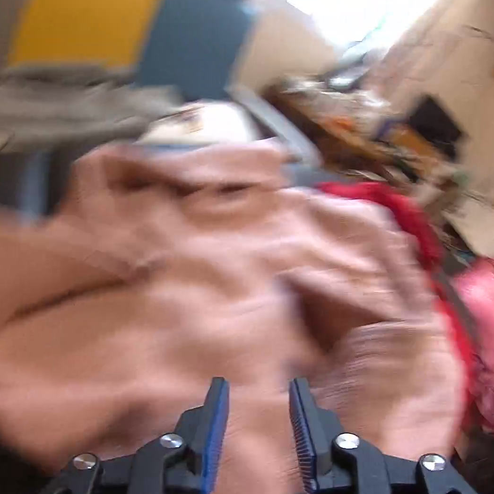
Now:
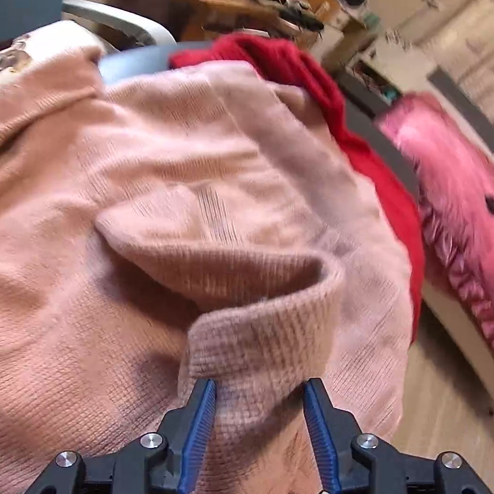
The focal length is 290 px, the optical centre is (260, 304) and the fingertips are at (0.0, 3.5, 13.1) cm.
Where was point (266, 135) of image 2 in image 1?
[388, 264]
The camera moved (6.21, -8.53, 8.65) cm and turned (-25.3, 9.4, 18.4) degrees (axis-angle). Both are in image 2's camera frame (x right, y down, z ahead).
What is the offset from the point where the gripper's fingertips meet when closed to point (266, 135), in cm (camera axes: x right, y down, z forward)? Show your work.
Match in image 1: (388, 264)
Lens distortion: too large to triangulate
Depth: about 26.2 cm
Right of the camera: about 0.6 cm
Down from the camera: about -17.4 cm
Offset = (right, down, depth) - fingertips = (0.6, -17.4, 26.2) - (0.0, 3.5, 13.1) = (0.6, -20.9, 13.1) cm
Between the fingers? no
